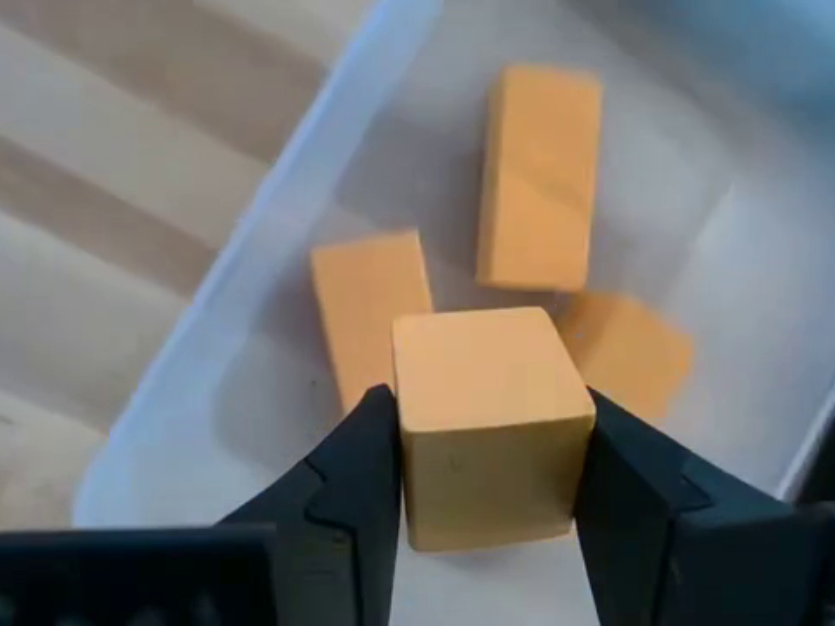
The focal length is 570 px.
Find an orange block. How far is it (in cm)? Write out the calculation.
Position in the image: (545, 101)
Opposite edges: (529, 287), (549, 66)
Apparent span = sqrt((549 - 529)**2 + (287 - 66)**2) = 222 px
Actual span ~ 6.2 cm
Distance = focal length * actual span / apparent span = 570 * 6.2 / 222 = 15.9 cm
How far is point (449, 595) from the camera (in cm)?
18.2
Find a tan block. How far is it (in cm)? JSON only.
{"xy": [494, 400], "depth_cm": 8.8}
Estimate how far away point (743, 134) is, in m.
0.19
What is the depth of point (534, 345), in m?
0.10
